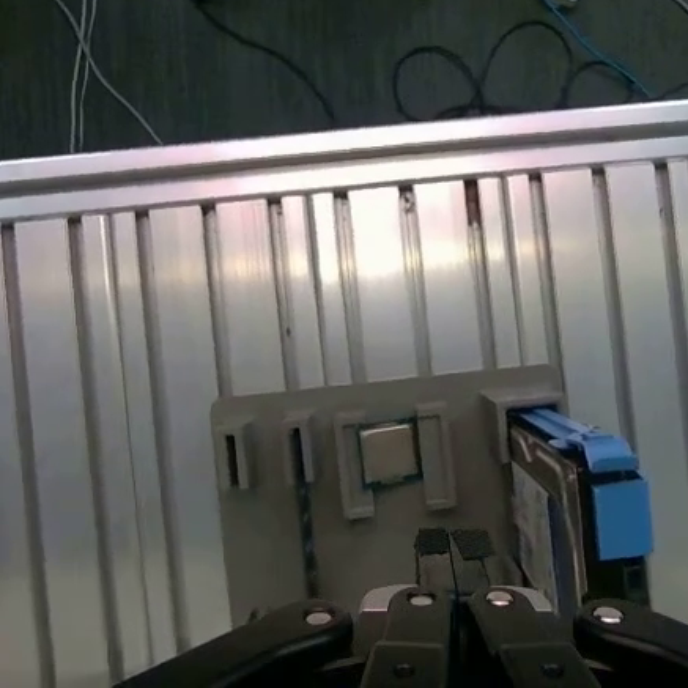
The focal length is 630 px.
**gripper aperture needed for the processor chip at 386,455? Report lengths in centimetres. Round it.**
Approx. 3 centimetres.

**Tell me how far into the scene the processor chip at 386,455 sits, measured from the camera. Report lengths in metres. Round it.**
Approx. 0.36 metres.

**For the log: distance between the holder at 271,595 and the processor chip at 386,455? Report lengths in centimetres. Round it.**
Approx. 11 centimetres.

